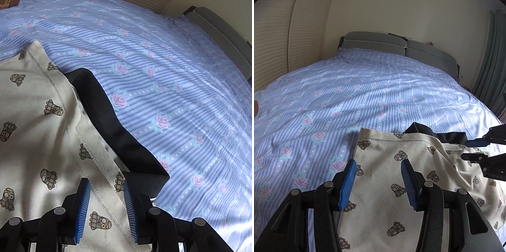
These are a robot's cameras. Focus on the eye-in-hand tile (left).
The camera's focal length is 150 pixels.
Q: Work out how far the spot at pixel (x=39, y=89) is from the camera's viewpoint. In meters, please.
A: 0.138 m.
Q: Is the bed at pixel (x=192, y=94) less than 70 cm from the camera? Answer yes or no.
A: Yes.
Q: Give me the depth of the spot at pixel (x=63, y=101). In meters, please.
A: About 0.140 m.
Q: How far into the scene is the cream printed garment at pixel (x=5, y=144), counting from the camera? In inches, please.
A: 4.2 in, roughly.
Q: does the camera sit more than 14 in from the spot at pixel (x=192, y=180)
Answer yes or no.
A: No.
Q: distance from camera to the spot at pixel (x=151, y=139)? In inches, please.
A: I'd say 7.7 in.
